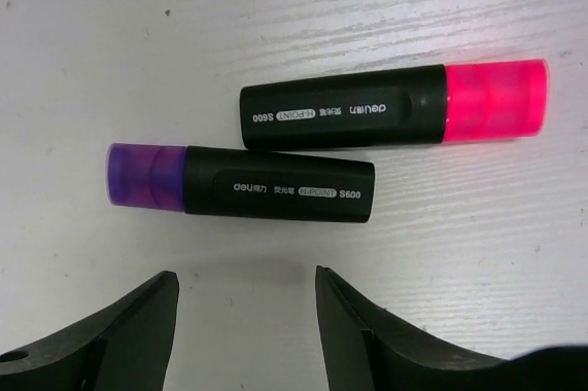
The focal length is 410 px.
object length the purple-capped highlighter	10.5cm
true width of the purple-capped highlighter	2.6cm
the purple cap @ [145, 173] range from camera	16.0cm
